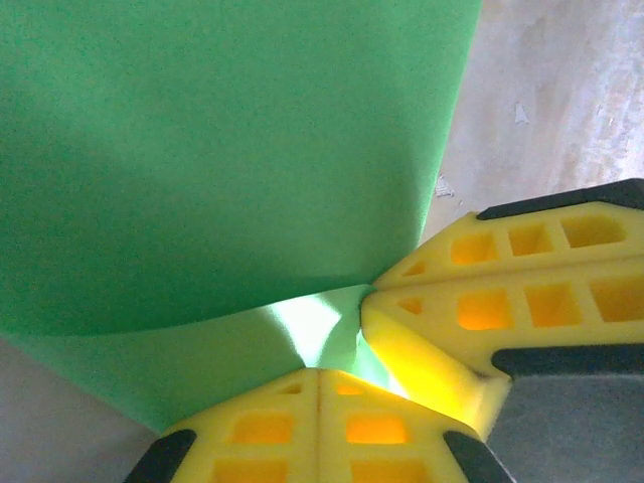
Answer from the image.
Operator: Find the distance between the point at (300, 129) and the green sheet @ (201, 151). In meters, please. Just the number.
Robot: 0.02
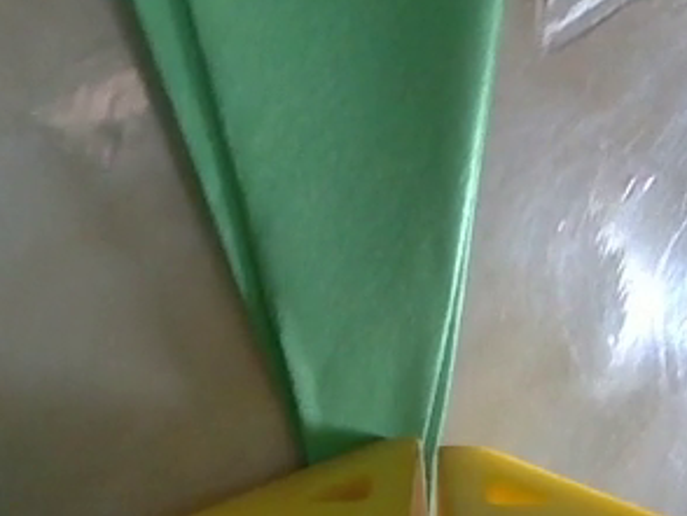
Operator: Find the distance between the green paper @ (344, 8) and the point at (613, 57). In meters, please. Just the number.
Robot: 0.04
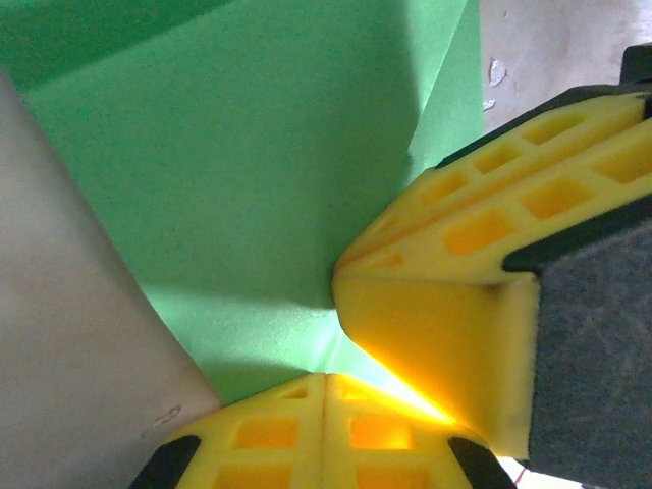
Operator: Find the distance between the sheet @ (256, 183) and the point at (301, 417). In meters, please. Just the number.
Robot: 0.04
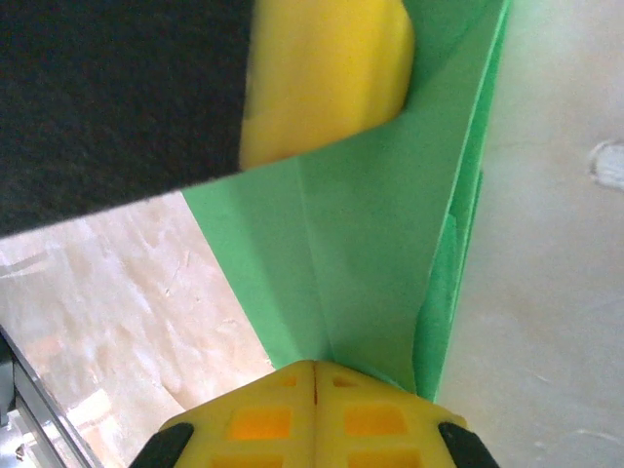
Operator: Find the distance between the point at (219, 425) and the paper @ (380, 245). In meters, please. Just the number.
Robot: 0.04
